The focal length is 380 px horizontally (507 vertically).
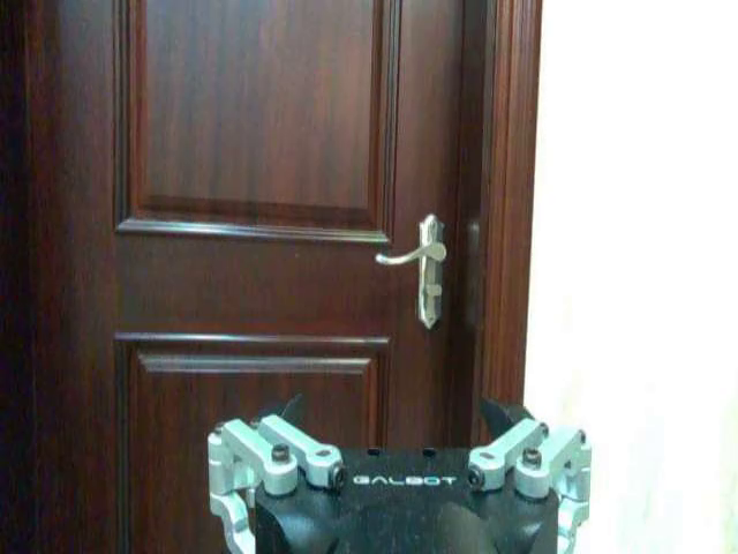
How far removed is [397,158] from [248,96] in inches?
10.16

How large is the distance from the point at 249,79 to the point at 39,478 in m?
0.581

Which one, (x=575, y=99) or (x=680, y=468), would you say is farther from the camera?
(x=680, y=468)

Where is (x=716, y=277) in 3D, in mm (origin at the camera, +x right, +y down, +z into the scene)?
(584, -2, 644)

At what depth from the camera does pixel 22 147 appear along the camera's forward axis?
21.72 inches

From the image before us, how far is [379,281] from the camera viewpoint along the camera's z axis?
2.155ft

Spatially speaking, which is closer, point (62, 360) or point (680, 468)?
point (62, 360)

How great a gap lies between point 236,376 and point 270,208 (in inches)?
8.65

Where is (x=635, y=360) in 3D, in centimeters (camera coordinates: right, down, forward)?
(43.7, 10.3, 62.9)

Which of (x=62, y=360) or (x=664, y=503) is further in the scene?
(x=664, y=503)

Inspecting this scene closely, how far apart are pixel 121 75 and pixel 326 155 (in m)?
0.330

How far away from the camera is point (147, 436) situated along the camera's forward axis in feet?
2.026

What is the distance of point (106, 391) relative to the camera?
606 mm

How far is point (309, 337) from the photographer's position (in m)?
0.644

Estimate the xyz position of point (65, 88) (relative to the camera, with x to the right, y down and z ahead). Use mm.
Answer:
(-477, -219, 574)

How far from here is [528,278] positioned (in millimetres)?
565

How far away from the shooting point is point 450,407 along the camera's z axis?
67.2cm

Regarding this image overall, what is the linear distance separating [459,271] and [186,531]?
1.889 ft

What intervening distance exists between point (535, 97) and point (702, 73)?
1.032 feet

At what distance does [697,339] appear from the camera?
2.111ft

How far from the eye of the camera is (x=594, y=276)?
0.611 m
